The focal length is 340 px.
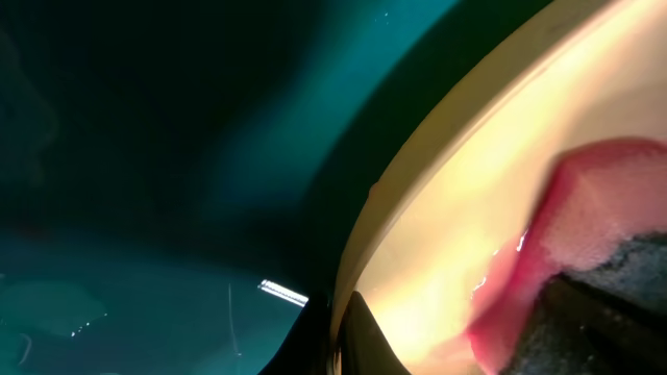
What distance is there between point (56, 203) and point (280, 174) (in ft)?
0.140

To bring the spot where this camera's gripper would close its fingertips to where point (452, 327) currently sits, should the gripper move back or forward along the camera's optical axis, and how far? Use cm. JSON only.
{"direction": "forward", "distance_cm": 2.0}

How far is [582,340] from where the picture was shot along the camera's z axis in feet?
0.313

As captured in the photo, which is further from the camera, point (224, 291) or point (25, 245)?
point (224, 291)

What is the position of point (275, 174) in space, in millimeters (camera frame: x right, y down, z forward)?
(-13, -3, 72)

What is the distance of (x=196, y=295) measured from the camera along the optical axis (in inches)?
3.48

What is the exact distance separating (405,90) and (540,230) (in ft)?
0.222

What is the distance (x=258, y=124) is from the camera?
2.55 inches

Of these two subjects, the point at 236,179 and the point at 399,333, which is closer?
the point at 236,179

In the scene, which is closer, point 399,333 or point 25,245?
point 25,245

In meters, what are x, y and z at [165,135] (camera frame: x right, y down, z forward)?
(-0.031, -0.010, 0.062)

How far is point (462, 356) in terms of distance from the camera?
0.126 m

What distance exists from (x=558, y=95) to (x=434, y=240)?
0.047 meters

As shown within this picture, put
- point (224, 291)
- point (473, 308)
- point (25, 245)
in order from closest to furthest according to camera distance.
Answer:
point (25, 245) → point (224, 291) → point (473, 308)

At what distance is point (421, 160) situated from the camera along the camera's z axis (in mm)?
73

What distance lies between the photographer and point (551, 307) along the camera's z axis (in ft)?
0.340

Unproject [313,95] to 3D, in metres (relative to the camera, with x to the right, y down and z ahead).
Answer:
(-0.004, -0.017, 0.064)

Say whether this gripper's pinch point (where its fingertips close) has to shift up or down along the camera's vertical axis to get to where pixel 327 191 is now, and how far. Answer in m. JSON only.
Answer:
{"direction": "up", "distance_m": 0.033}

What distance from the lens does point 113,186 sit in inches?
2.56

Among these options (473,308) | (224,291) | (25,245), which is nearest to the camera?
(25,245)

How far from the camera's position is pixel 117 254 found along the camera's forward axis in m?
0.074

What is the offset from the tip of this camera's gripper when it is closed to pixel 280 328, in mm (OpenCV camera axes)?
(-16, 11, 11)

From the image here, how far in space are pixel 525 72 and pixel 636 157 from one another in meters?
0.049

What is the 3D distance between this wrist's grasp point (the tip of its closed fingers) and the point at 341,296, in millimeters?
13

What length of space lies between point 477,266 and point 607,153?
4.7cm

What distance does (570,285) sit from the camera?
9.8 cm

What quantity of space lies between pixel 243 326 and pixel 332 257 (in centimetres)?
3.7
